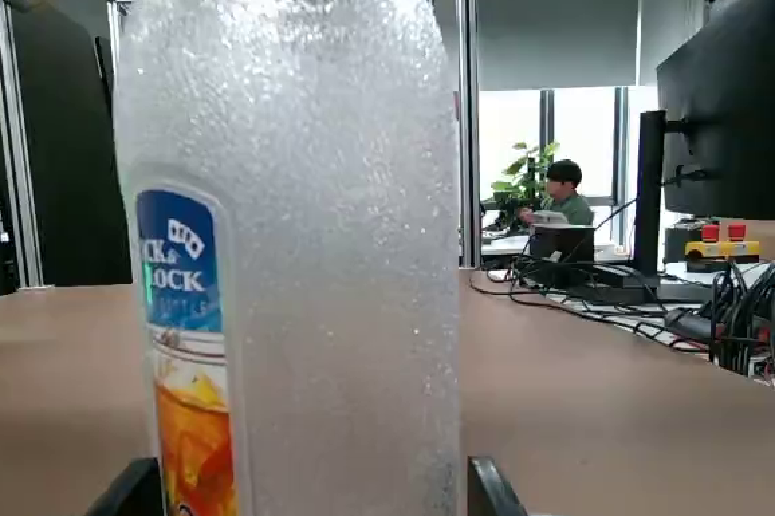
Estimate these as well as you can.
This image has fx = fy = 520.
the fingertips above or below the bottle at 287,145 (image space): below
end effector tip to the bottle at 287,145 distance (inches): 4
